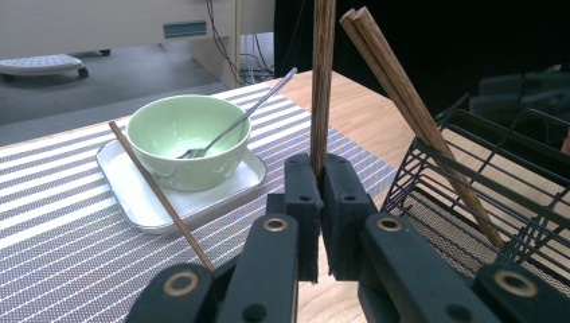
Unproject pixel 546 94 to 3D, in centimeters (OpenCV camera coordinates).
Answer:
(23.7, -6.1, 26.3)

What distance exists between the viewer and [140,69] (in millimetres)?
1808

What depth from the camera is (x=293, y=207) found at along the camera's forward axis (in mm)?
80

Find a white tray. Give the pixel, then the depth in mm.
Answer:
(137,202), 295 mm

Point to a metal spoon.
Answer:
[249,115]

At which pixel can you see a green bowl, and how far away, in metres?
[184, 137], 0.350 metres

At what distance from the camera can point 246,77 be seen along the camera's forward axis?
1885 mm

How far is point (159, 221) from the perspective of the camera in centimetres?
28.2

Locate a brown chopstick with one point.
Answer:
(323, 81)

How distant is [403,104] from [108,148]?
313 mm

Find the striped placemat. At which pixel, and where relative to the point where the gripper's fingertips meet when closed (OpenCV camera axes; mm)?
(54, 222), offset (-224, 49, 155)

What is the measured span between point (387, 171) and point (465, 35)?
697mm

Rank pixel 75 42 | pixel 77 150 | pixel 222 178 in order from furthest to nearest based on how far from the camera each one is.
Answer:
pixel 75 42 > pixel 77 150 > pixel 222 178

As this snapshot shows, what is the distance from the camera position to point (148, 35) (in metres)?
1.32

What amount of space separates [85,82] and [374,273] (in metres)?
1.96

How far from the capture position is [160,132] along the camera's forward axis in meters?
0.33

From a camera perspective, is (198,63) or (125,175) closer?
(125,175)

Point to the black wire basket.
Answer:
(484, 189)

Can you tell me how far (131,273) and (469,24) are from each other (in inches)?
38.90

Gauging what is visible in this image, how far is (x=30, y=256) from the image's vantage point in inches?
9.52

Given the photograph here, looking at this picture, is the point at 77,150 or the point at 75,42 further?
the point at 75,42

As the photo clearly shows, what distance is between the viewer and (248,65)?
1.99 meters

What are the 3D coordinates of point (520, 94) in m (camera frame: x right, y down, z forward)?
(0.227, -0.064, 0.279)
